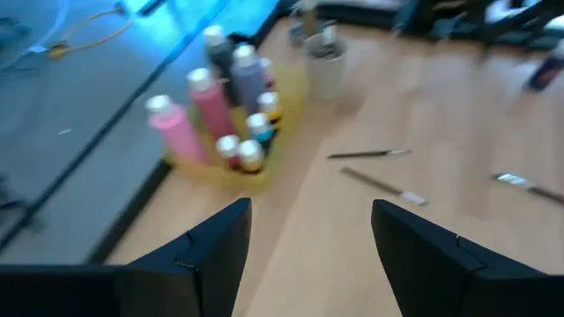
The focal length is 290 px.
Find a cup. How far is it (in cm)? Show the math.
Pixel: (326, 69)
Edges: (307, 66), (344, 66)
Size in pixels = 344 - 307 = 37 px
Actual size ~ 6.7 cm
Depth = focal length * actual size / size in pixels = 290 * 6.7 / 37 = 52.5 cm
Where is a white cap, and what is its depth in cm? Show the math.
Pixel: (200, 79)
Edges: (188, 79), (211, 79)
Size in pixels = 211 - 188 = 23 px
Actual size ~ 3.5 cm
Depth = focal length * actual size / size in pixels = 290 * 3.5 / 23 = 44.1 cm
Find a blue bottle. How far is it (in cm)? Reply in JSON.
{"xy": [551, 67], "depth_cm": 50.1}
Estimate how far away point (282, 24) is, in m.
0.756
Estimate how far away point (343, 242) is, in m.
0.424
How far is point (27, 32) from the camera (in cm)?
256.9
